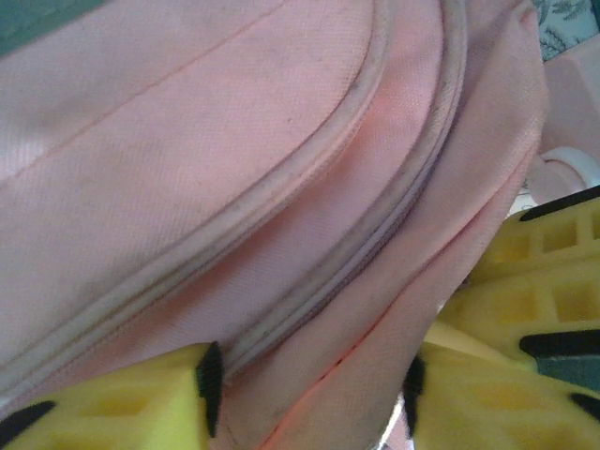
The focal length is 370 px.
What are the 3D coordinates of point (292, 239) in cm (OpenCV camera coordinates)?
(-0.3, 0.4, 9.6)

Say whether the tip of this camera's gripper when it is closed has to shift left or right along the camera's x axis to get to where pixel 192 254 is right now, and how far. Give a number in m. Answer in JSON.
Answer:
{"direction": "left", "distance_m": 0.028}

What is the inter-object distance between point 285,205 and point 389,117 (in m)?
0.037

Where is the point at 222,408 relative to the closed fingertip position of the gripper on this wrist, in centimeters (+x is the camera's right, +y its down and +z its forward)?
(-2.3, 1.4, 0.3)

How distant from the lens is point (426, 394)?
74mm

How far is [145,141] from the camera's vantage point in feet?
0.285

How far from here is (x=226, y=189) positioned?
8.8 centimetres

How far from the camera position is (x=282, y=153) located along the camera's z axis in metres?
0.092

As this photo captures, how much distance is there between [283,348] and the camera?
93mm

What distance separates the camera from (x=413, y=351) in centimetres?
8.1

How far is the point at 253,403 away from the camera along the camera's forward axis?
0.093 metres

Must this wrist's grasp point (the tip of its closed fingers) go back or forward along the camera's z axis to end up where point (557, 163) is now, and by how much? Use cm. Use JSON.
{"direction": "forward", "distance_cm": 7.8}

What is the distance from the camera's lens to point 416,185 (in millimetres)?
98

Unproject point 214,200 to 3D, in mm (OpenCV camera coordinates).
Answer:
(-21, -6, 87)

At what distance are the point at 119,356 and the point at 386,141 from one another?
0.290 feet

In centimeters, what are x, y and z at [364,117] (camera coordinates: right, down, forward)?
(1.6, -2.9, 9.9)

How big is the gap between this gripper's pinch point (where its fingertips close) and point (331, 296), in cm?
1.7

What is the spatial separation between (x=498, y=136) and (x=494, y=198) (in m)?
0.016

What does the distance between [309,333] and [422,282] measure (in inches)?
1.18

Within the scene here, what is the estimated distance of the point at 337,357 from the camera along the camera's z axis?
8.6 cm

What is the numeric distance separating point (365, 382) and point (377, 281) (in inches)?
0.92

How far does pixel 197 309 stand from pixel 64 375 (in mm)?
34
